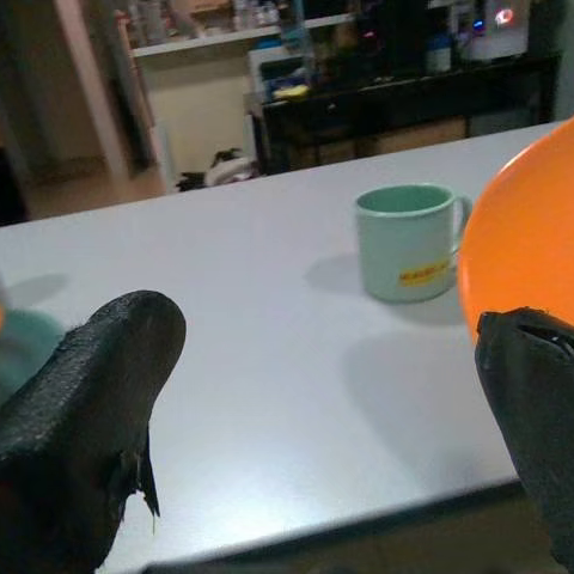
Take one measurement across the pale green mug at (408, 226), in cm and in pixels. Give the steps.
Physical span: about 10.3 cm
Edges: (406, 184), (413, 301)
Apparent span = sqrt((413 - 406)^2 + (301 - 184)^2) = 117 px
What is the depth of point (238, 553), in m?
0.241
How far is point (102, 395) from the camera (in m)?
0.067
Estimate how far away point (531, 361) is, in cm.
7.9
